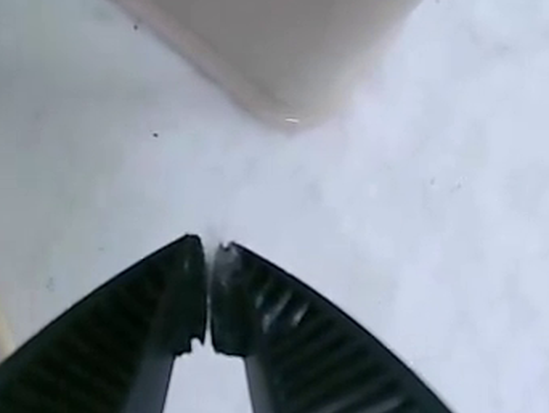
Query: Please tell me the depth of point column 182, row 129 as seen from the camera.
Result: ~20.4 centimetres
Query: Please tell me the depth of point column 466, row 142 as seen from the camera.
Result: ~22.9 centimetres
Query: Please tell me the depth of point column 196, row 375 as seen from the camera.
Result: ~18.7 centimetres
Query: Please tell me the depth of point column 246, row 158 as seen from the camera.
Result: ~20.7 centimetres
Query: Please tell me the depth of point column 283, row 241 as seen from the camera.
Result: ~20.3 centimetres
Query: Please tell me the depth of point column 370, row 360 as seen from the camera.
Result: ~10.4 centimetres
